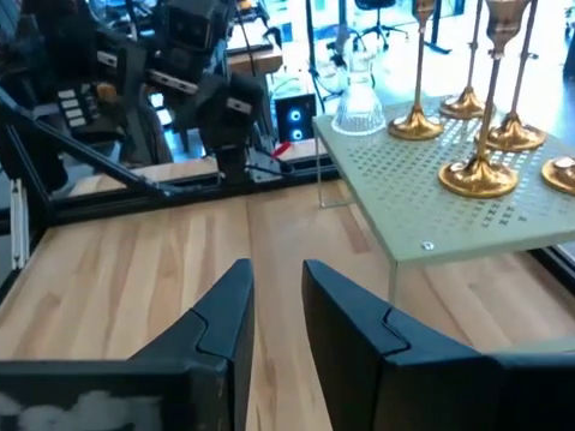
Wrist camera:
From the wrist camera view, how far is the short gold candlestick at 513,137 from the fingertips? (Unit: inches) 16.2 in, roughly.
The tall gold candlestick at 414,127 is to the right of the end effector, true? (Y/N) Y.
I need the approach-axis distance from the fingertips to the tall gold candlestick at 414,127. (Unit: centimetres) Close to 38.1 cm.
